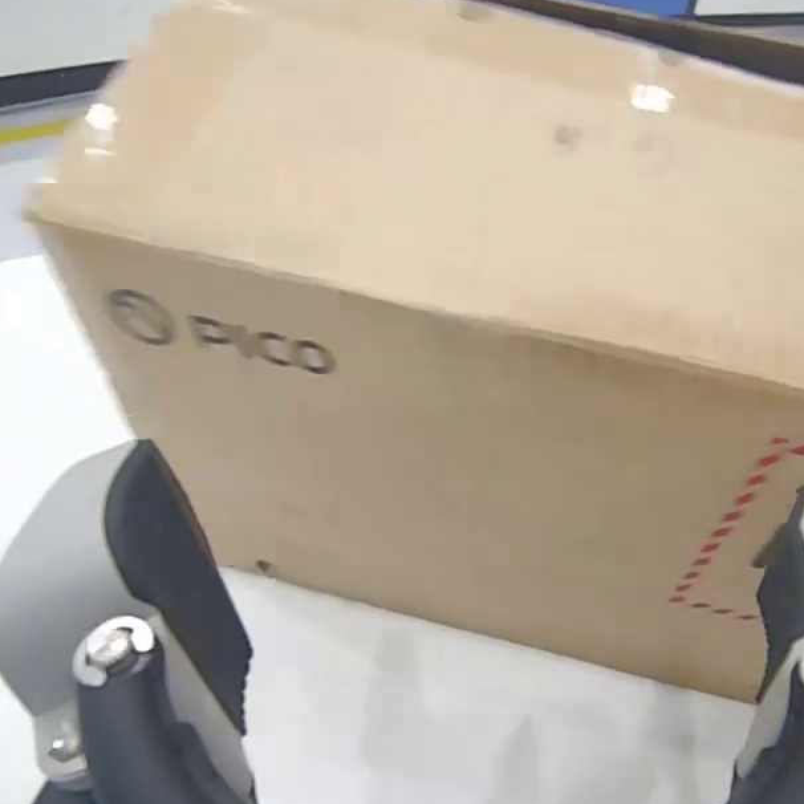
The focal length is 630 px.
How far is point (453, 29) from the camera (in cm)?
19.1
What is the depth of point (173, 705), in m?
0.080
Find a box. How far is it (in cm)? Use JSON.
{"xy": [494, 311], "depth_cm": 14.6}
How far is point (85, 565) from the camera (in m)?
0.086
